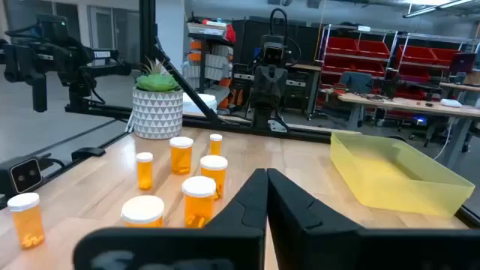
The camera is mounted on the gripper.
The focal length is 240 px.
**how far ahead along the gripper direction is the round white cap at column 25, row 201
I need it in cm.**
Roughly 12.9 centimeters

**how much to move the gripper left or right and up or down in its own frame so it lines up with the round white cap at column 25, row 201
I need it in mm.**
Left by 251 millimeters / down by 107 millimeters

